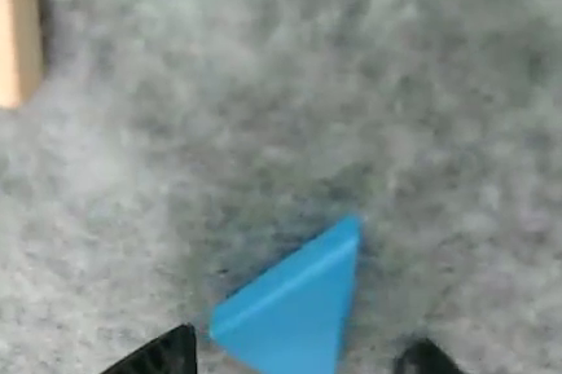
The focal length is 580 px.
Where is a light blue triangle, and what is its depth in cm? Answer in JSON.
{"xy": [295, 313], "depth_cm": 10.2}
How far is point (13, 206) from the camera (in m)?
0.105
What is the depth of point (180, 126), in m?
0.092
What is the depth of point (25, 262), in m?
0.114
